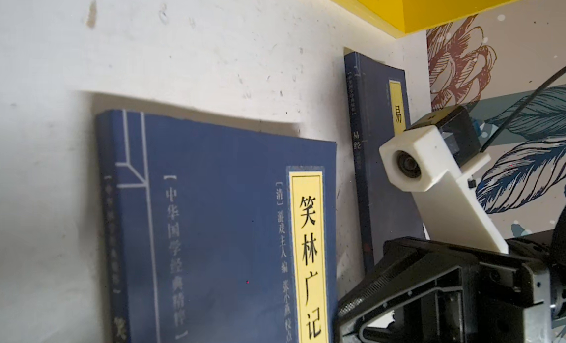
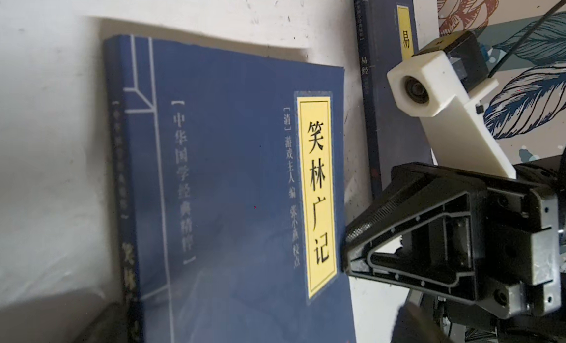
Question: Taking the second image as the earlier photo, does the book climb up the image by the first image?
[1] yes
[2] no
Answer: [2] no

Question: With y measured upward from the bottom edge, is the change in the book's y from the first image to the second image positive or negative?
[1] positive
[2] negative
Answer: [1] positive

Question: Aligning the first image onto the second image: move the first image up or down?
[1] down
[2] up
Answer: [2] up

